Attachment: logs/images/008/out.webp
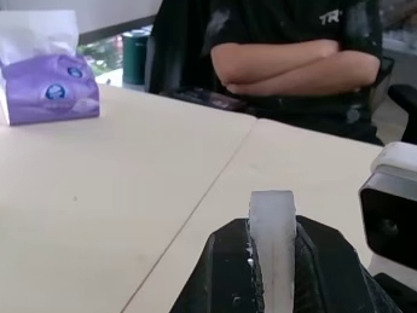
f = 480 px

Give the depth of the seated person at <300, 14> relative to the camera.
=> Somewhere near 113.5 cm.
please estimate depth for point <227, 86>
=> Maybe 114.7 cm.
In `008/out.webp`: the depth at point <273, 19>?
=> It's roughly 113.8 cm from the lens.
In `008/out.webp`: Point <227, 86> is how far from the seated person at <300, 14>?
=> About 23.7 cm, straight-line.
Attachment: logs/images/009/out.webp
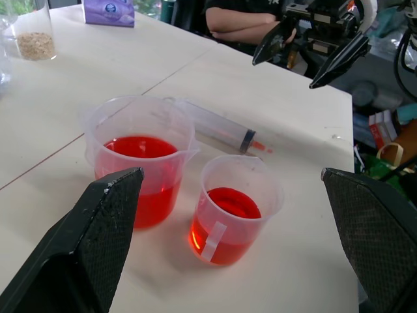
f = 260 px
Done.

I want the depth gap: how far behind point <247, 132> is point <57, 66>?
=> 7.0 cm more distance.
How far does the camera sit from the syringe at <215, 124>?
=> It's about 41.5 cm away.
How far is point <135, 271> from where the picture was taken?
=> Close to 22.7 cm.
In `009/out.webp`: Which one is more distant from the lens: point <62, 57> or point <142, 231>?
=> I think point <62, 57>.
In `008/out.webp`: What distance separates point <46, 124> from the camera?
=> 64.0 cm from the camera.
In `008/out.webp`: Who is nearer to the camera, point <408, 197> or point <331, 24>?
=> That would be point <408, 197>.
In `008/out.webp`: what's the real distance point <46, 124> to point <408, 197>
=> That's roughly 55.4 cm.
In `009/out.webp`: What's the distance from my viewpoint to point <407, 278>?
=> It's about 6.1 cm away.
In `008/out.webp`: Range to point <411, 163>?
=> About 17.8 cm.
